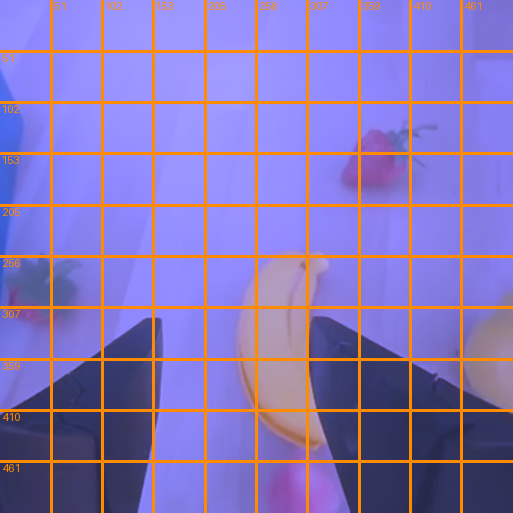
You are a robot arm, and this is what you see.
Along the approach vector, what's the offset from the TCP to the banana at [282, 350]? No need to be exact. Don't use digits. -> Nine centimetres
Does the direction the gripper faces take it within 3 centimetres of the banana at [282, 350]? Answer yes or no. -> No
